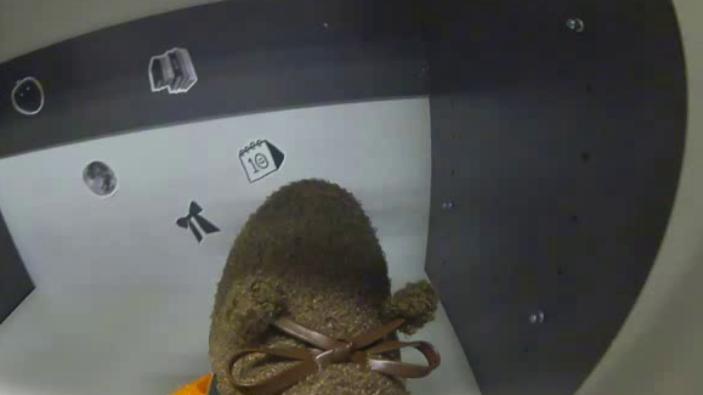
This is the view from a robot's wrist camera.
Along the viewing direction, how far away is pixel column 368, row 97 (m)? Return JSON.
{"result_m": 0.351}
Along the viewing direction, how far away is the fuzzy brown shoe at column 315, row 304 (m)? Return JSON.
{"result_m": 0.119}
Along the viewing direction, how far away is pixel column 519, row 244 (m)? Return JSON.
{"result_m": 0.214}
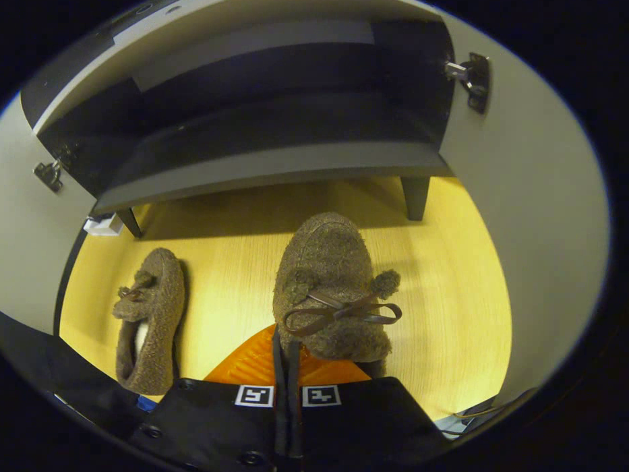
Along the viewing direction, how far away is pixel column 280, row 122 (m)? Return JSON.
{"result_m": 0.245}
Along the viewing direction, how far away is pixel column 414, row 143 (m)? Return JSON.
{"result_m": 0.188}
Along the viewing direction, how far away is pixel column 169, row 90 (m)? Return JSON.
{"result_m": 0.252}
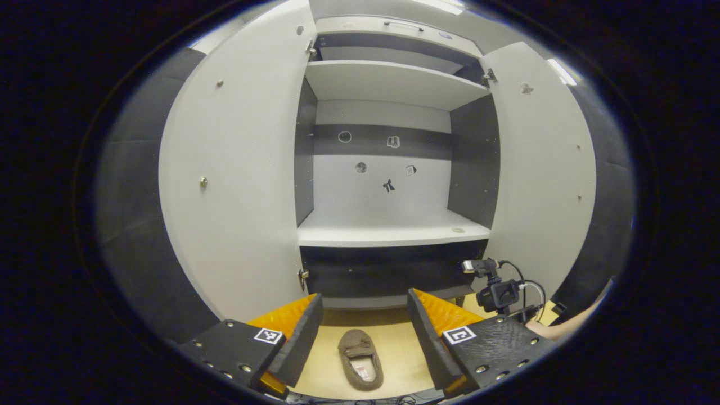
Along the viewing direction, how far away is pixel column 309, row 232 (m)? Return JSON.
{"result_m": 0.380}
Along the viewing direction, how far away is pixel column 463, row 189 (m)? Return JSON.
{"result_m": 0.531}
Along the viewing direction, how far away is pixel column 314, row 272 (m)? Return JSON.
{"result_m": 0.479}
